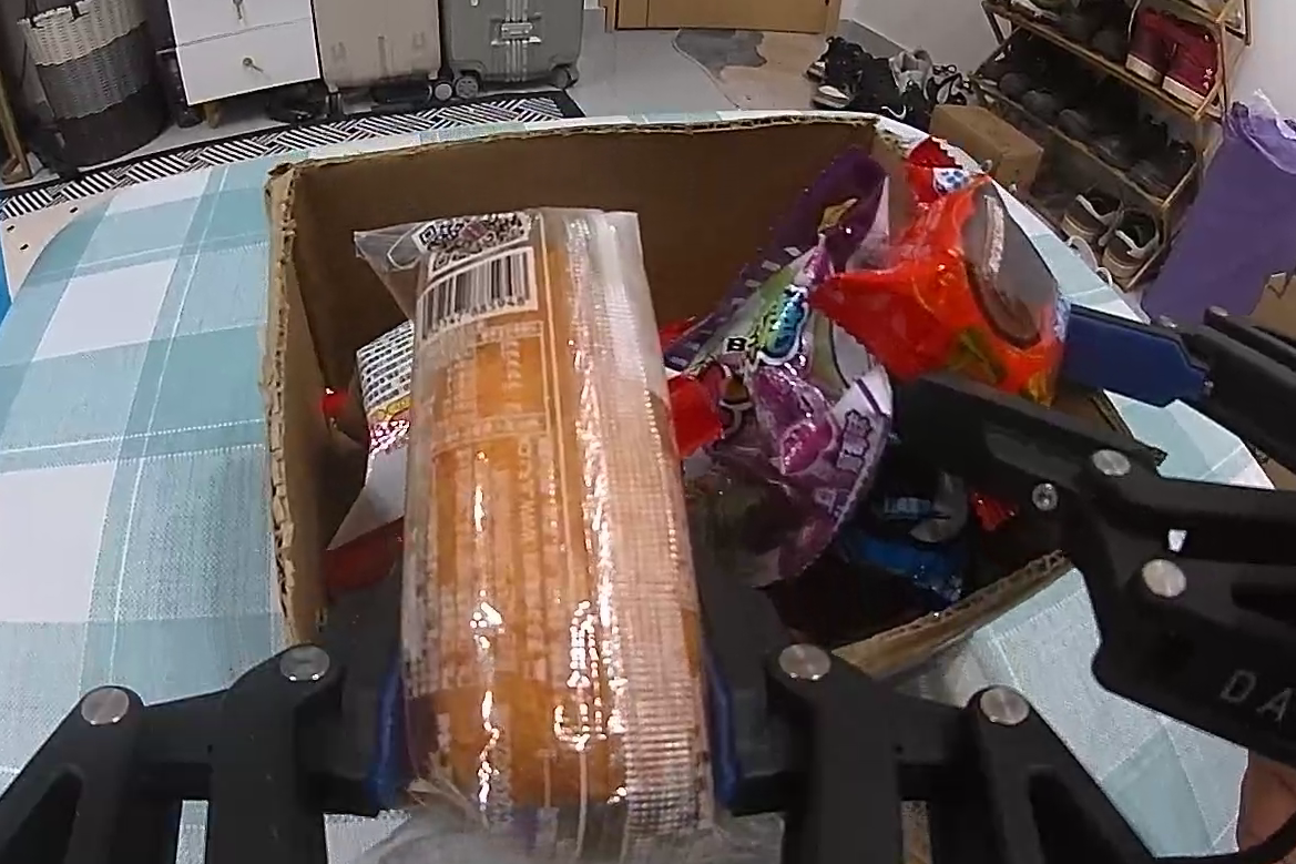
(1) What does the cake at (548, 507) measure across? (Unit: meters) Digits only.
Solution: 0.037
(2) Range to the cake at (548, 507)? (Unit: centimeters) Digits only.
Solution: 8.2
